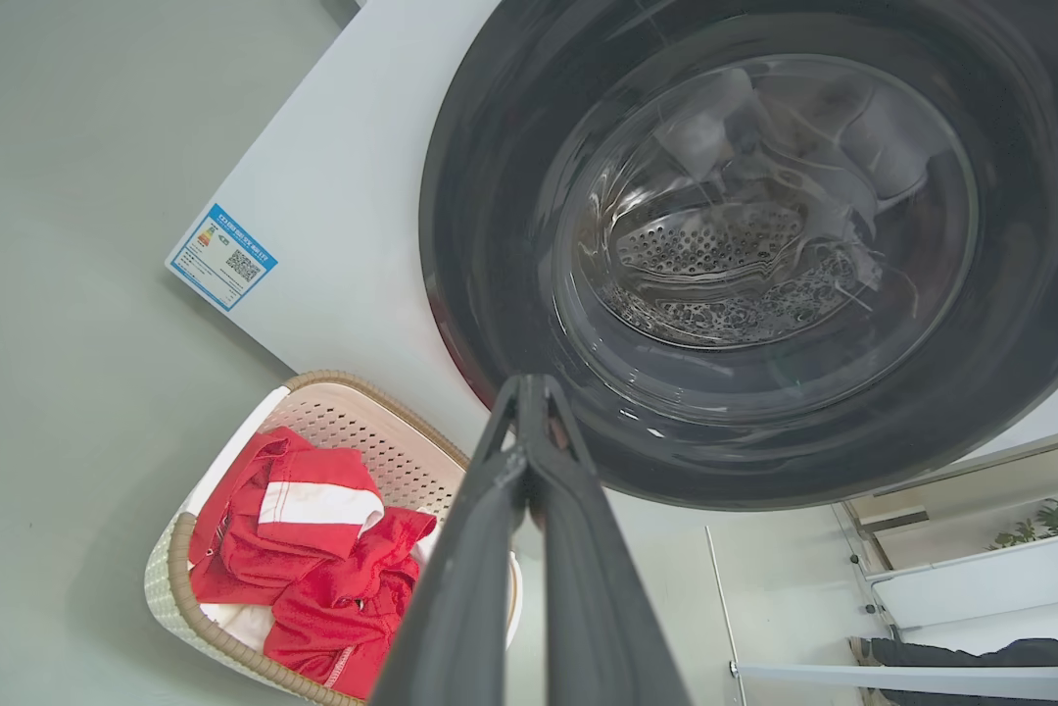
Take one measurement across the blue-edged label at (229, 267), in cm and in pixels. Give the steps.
Physical span ~ 7.4 cm
Edges: (192, 233), (251, 287)
Span in pixels = sqrt((251 - 192)**2 + (287 - 233)**2) = 80 px
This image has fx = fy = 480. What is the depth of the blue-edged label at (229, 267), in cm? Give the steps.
Distance = focal length * physical span / span in pixels = 480 * 7.4 / 80 = 44.4 cm
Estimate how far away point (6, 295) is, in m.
0.383
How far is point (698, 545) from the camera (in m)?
1.474
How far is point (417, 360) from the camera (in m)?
0.485
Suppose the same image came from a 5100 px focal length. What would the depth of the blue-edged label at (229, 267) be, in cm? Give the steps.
Distance = focal length * physical span / span in pixels = 5100 * 7.4 / 80 = 471.8 cm
